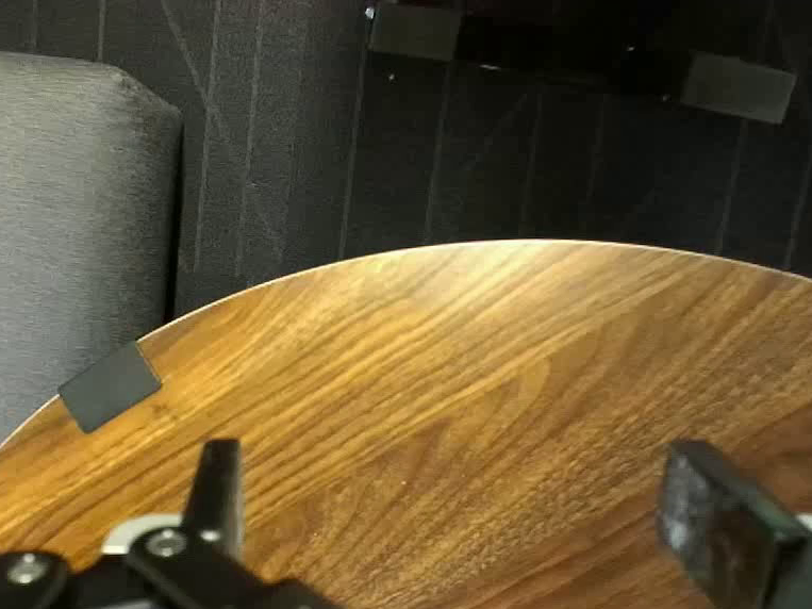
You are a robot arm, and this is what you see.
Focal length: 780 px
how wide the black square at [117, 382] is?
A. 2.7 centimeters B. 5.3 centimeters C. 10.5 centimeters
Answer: A
